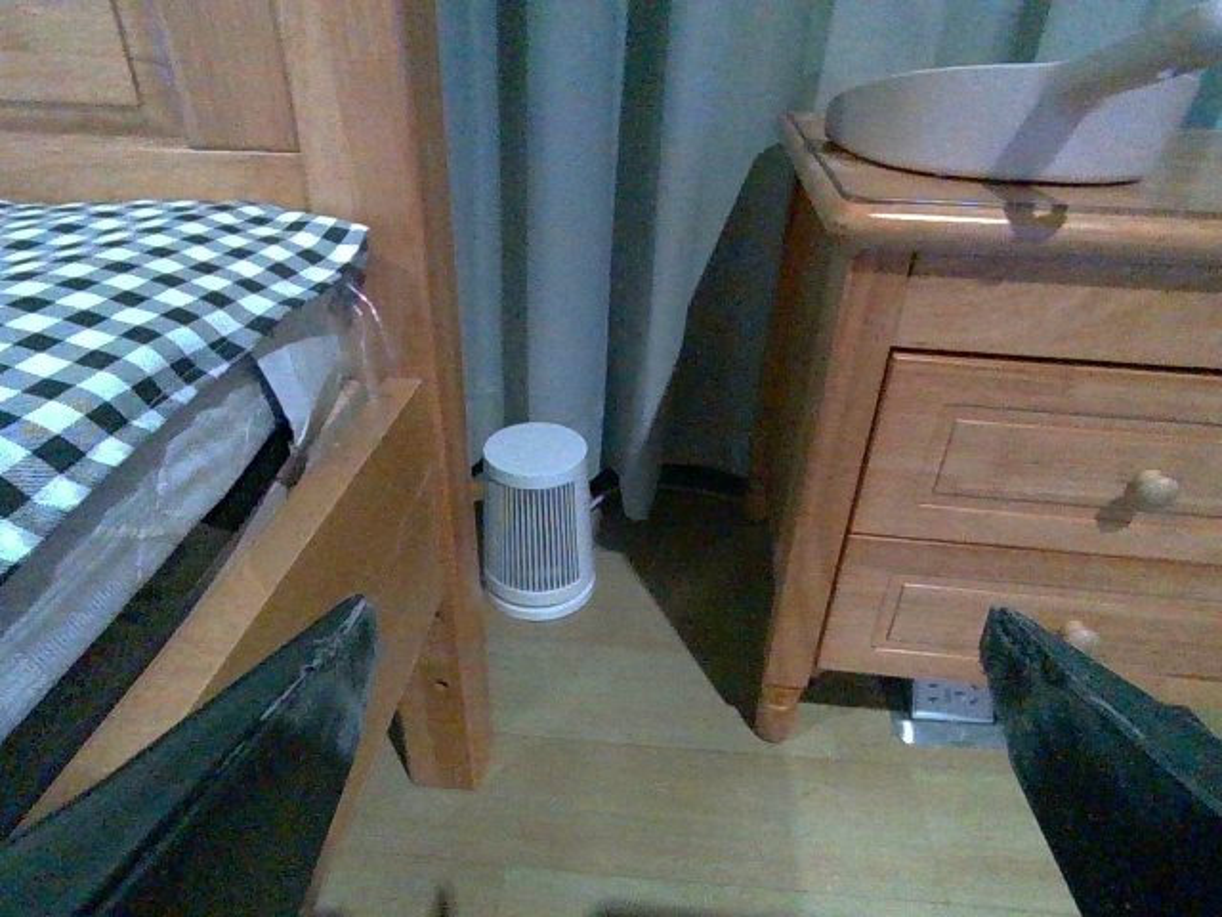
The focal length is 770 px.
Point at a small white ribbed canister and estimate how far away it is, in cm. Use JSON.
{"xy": [535, 520], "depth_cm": 81.6}
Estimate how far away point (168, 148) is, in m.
0.396
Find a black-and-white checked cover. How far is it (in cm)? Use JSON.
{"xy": [136, 325], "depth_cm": 26.3}
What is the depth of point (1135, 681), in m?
0.603
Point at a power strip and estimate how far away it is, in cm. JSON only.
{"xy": [951, 702], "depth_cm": 74.0}
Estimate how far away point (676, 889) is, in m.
0.619
